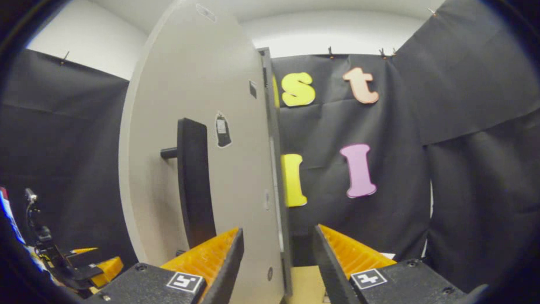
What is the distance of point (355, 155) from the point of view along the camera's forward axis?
0.797 meters

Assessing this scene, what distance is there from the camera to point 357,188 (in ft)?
2.519

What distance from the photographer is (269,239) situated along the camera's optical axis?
1.067 ft

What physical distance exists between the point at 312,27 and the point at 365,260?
4.591ft

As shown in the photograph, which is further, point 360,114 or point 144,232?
point 360,114

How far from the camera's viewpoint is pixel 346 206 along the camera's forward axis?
0.765m

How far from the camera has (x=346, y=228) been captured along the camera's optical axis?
2.449 ft

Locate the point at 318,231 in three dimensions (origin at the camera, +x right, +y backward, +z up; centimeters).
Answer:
(3.7, -12.8, -6.9)

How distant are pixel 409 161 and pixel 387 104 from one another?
1.118 ft

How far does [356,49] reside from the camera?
89.5 cm

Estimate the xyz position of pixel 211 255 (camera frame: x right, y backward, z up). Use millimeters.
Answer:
(-38, -99, -75)

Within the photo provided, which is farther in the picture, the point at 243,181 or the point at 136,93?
the point at 243,181

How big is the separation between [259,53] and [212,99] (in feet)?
1.044

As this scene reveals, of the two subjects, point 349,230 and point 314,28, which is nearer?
point 349,230

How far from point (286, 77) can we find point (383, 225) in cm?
99.2

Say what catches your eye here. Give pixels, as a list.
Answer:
- cabinet door [207, 175]

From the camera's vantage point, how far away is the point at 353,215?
75.2 cm

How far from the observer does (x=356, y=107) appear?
0.839m
